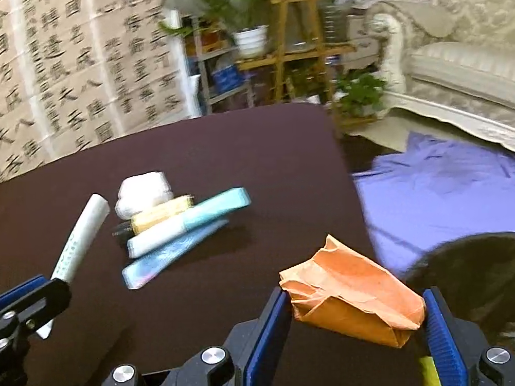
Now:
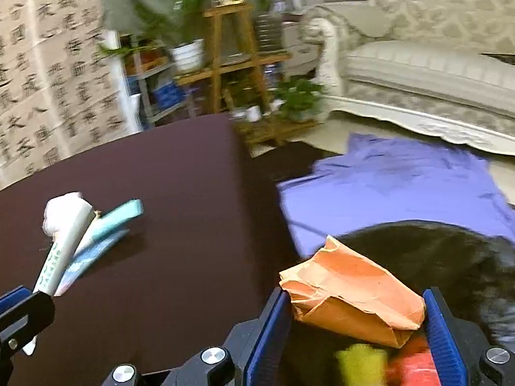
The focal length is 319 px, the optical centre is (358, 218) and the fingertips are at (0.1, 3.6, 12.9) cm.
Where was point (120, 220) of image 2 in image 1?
[220, 210]
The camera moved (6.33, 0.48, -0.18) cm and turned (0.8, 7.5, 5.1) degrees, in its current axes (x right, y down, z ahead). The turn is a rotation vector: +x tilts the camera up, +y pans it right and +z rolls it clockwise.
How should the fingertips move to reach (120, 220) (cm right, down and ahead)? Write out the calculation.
Match in image 1: (220, 210)
Lens distortion: too large to triangulate
Depth by eye ≈ 19.8 cm
Right of the camera ≈ -18.6 cm
Down from the camera ≈ 0.2 cm
From the fingertips = (right, down, depth) - fingertips = (-18.6, 0.2, 19.8) - (0.1, 3.6, 12.9) = (-18.7, -3.4, 6.9) cm
Between the fingers? no
